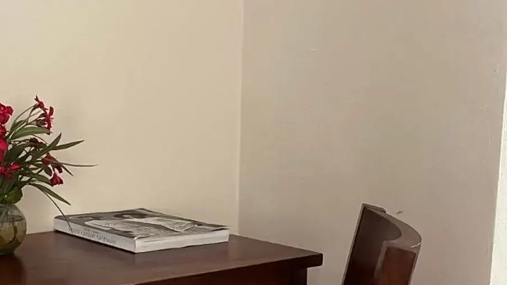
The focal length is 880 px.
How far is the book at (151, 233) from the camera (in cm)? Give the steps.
Edges: (54, 230), (229, 230)
Actual size ≈ 33.1 cm
Size in the image = 229 - 54 = 175 px
Depth = focal length · actual size / size in the image = 880 · 33.1 / 175 = 166.4 cm
